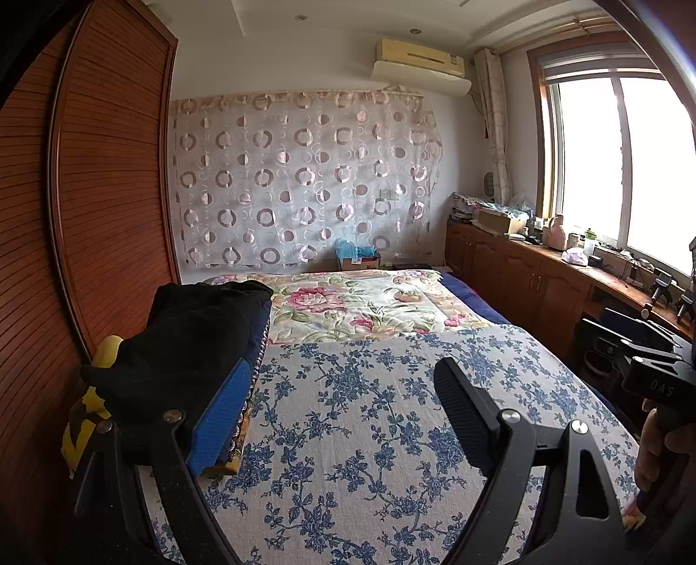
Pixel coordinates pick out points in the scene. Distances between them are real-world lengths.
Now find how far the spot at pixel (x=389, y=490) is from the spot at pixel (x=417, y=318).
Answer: 36.2 inches
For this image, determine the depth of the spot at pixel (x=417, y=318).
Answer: Roughly 42.9 inches from the viewpoint.
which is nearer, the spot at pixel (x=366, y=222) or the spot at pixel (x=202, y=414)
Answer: The spot at pixel (x=202, y=414), I think.
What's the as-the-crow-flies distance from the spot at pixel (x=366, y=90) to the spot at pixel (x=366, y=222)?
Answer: The distance is about 43.5 inches.
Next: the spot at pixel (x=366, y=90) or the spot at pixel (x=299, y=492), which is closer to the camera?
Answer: The spot at pixel (x=299, y=492) is the nearer one.
